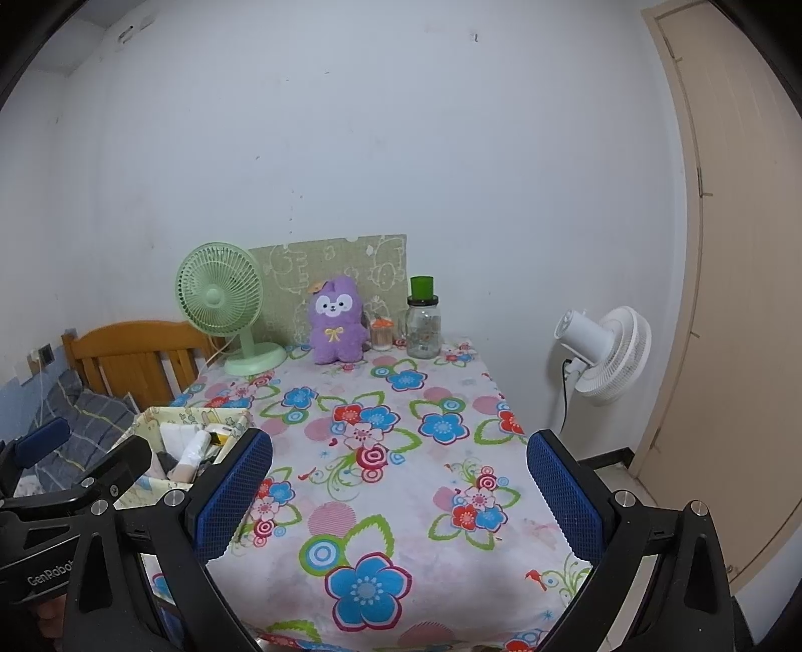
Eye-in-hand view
The green lid has a depth from the camera of 670 mm.
In this image, the depth of the white floor fan at (611, 349) is roughly 669 mm.
Looking through the camera, the green desk fan at (218, 281) is about 558 mm away.
